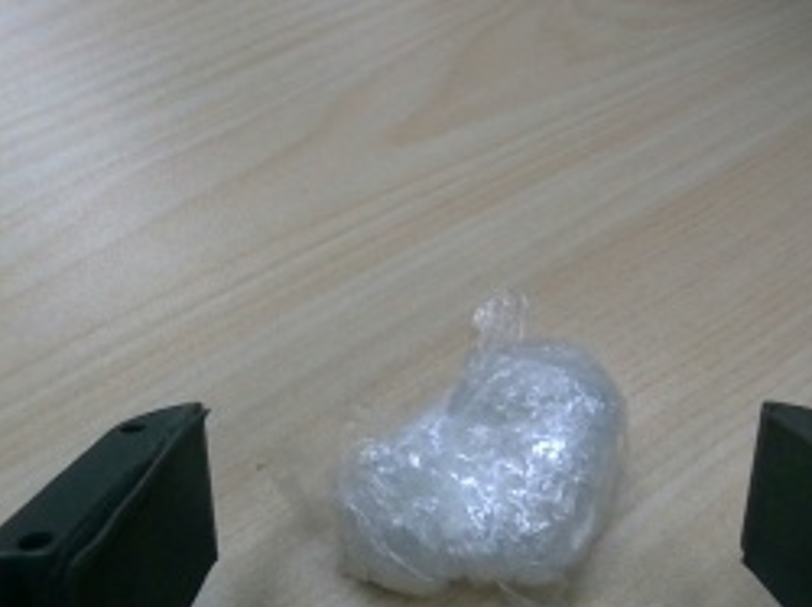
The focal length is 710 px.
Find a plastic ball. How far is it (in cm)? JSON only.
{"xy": [485, 472], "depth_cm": 10.3}
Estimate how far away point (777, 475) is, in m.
0.083
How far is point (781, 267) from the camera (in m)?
0.145
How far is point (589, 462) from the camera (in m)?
0.103
